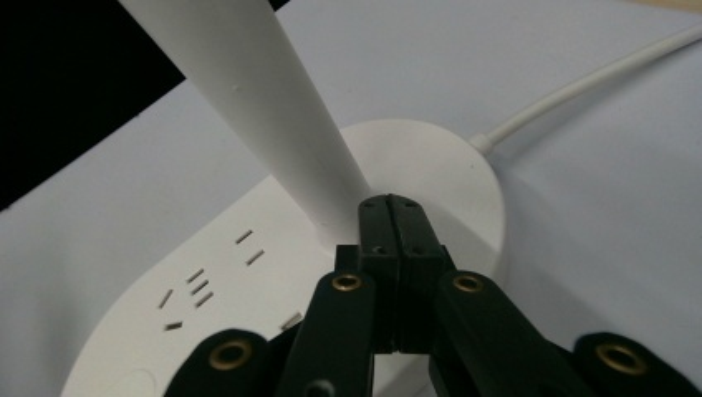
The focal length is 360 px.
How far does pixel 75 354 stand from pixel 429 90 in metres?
0.233

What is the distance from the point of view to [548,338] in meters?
0.113

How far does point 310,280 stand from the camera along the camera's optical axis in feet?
0.398

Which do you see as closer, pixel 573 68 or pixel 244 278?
pixel 244 278

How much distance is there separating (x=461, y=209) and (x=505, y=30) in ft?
0.461

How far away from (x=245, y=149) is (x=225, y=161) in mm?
15

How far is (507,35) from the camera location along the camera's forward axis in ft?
0.650

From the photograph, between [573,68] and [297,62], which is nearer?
[297,62]

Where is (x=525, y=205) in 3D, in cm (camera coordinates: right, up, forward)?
(6.9, -0.2, 14.0)

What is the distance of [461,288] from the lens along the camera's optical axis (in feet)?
0.224

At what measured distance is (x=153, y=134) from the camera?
28.5 cm

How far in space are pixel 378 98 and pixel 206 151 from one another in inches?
4.81

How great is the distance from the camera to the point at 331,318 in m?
0.060

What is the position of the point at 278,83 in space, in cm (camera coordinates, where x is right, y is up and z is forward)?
(-1.5, 2.4, 7.5)

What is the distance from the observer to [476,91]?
184 mm

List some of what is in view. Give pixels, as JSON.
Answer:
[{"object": "white cord", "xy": [581, 86]}]

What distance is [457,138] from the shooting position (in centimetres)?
13.2

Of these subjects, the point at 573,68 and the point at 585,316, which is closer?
the point at 585,316
